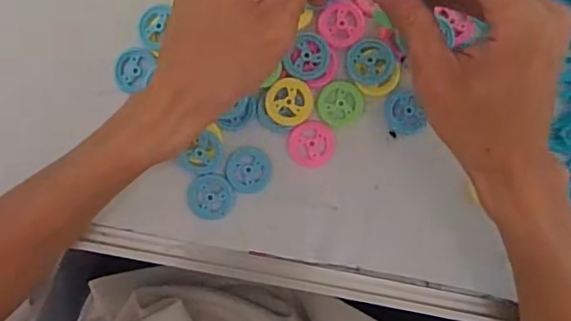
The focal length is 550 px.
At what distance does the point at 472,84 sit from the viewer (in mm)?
268

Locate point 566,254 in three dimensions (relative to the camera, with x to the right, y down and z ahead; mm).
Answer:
(150, 51, 310)

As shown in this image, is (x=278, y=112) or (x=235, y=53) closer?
(x=235, y=53)

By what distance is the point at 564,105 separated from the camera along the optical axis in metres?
0.371

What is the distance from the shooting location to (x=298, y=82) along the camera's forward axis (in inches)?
13.94

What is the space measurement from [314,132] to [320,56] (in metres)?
0.049

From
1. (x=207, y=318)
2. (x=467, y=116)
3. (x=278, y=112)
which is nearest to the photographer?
(x=467, y=116)

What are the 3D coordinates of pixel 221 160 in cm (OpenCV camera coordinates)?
(-4.3, 0.0, 35.8)

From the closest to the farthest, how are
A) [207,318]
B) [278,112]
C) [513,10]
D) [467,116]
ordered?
1. [513,10]
2. [467,116]
3. [278,112]
4. [207,318]

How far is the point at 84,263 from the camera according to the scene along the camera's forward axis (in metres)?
0.578

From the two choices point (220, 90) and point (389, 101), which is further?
point (389, 101)

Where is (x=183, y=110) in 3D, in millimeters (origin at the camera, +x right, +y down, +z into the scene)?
(-50, -24, 265)

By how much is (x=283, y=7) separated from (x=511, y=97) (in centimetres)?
11.4

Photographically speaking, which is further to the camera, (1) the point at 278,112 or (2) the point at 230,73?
(1) the point at 278,112

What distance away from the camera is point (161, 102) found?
0.873 ft

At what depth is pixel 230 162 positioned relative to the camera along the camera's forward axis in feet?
1.177

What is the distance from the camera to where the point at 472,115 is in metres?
0.275

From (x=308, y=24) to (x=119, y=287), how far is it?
28.6cm

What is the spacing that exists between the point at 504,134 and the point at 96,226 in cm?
25.0

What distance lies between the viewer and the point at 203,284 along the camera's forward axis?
1.532ft

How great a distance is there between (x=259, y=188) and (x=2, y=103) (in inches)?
7.63

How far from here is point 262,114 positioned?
1.169 feet
